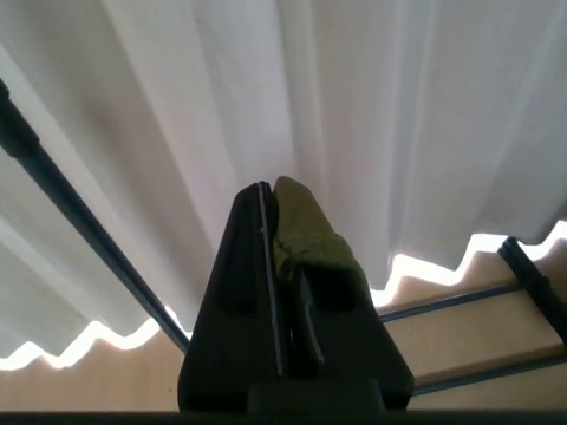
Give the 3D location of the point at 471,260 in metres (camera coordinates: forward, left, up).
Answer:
(1.012, -0.463, -0.118)

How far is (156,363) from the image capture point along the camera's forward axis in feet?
3.13

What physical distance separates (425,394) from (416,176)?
46.3 cm

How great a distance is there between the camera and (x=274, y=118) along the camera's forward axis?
0.50 metres

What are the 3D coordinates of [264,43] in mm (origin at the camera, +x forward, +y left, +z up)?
(409, 21, 180)

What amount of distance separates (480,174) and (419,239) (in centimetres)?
21.3

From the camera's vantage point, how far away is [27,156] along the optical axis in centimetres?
30.2

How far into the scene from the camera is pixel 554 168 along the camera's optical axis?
795 millimetres

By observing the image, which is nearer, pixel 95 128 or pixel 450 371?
pixel 95 128

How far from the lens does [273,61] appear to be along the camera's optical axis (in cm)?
43.0

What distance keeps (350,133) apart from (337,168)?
0.265 feet

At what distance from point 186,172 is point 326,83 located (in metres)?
0.27

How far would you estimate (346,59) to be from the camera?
527 mm

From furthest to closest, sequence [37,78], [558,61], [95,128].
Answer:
1. [558,61]
2. [95,128]
3. [37,78]

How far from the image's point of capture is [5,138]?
28.3cm

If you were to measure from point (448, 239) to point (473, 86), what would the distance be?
39.8cm

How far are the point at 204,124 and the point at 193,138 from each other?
38 millimetres

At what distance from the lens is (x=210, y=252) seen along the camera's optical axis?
0.83 meters

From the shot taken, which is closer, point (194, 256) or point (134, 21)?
point (134, 21)

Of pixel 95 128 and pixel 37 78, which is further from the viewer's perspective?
pixel 95 128

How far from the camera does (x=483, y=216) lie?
2.908 feet

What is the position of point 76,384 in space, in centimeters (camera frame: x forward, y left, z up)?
(94.5, 53.4, -44.4)

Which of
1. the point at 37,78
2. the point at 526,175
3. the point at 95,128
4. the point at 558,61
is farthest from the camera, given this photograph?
the point at 526,175
